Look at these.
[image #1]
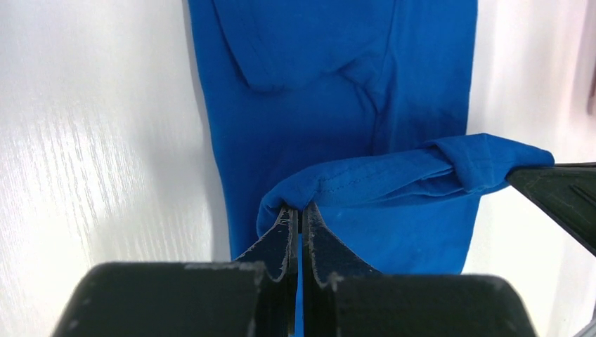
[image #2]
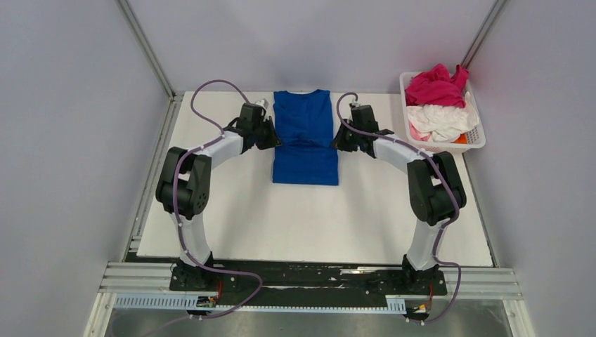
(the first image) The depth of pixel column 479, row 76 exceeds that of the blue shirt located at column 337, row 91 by 3.0 inches.
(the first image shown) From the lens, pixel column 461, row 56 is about 10.1 inches away.
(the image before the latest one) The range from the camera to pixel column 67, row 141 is 5.8 inches.
